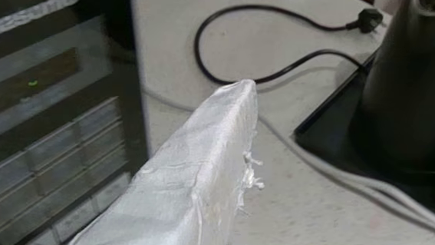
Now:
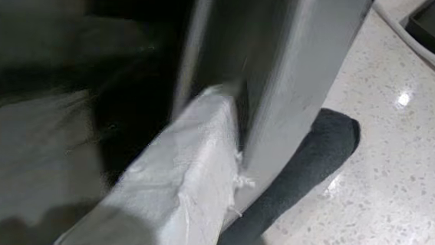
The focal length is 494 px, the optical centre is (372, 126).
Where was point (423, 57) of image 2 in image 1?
[311, 164]
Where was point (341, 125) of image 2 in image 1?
out of view
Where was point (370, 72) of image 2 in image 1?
[258, 190]
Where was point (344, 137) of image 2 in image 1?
out of view
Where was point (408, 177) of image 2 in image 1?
out of view
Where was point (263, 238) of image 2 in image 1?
out of view
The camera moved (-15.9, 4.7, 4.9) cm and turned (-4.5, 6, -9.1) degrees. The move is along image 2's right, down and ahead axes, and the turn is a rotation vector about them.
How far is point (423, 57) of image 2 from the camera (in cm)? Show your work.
Same point in image 1: (311, 164)
Lens distortion: small
Without the rotation = (311, 164) rotated by (4.5, -6, 9.1) degrees = (256, 111)
Disparity in x = 256 − 423 = -167 px
Pixels from centre = 256 − 372 = -116 px
Depth = (focal length × move right − pixels from centre × move ahead) ÷ disparity = (494 × (-15.9) − (-116) × 4.9) ÷ (-167) = (-7854.6 − (-568.4)) ÷ (-167) = -7286.2 ÷ (-167) = 43.6 cm
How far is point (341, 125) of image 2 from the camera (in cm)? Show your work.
Same point in image 1: out of view, so can't triangulate
Depth by eye ≈ 33.5 cm
